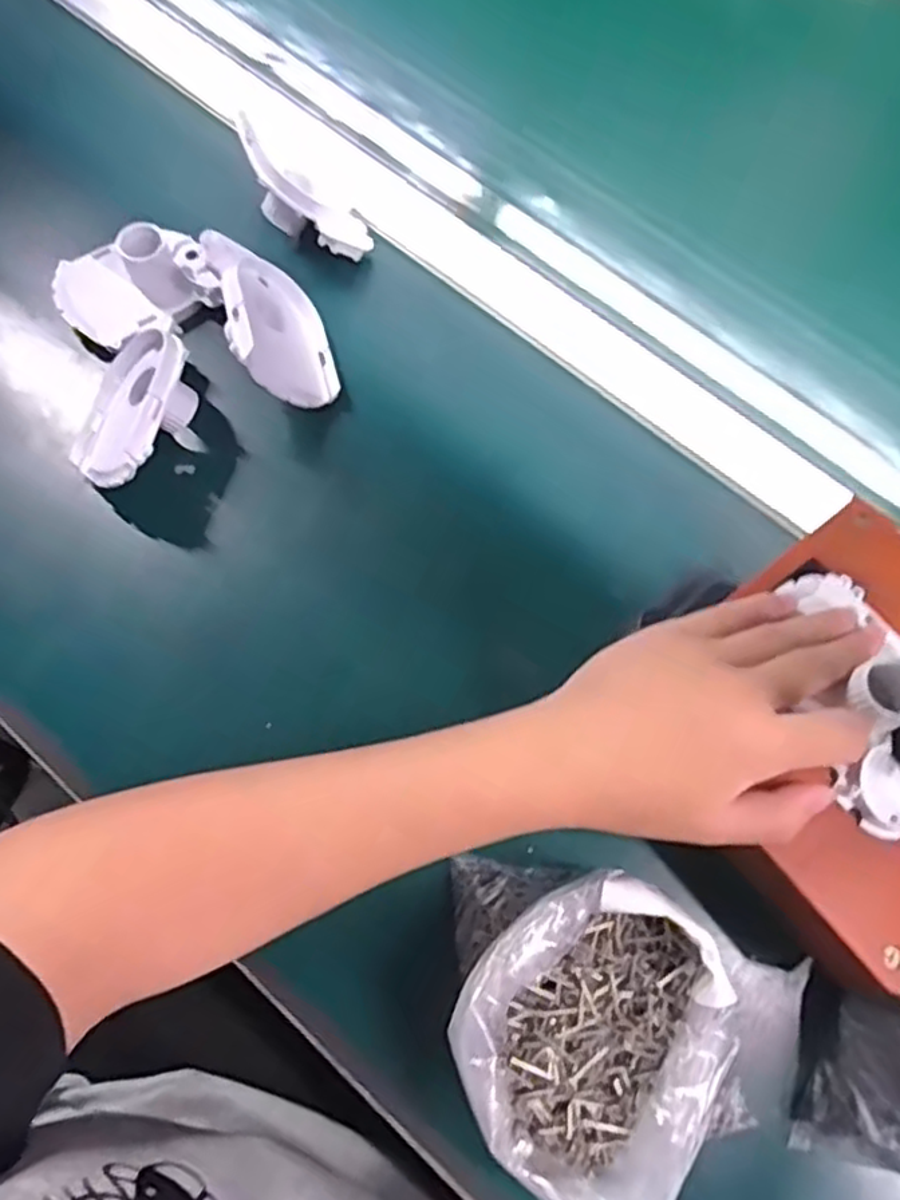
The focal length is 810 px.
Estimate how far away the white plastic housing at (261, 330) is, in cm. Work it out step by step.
Endpoints: (202, 232), (331, 403)
Physical size ~ 11.8 cm
Size in pixels = sqrt((331 - 202)**2 + (403 - 232)**2) = 214 px
Distance from the camera = focal length * physical size / size in pixels = 810 * 11.8 / 214 = 44.7 cm
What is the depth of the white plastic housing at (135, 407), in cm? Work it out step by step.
Endpoints: (132, 335), (132, 480)
Physical size ~ 7.8 cm
Size in pixels = 480 - 335 = 145 px
Distance from the camera = focal length * physical size / size in pixels = 810 * 7.8 / 145 = 43.6 cm
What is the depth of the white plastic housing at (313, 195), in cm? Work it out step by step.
Endpoints: (236, 128), (374, 246)
Physical size ~ 10.8 cm
Size in pixels = sqrt((374 - 236)**2 + (246 - 128)**2) = 182 px
Distance from the camera = focal length * physical size / size in pixels = 810 * 10.8 / 182 = 48.1 cm
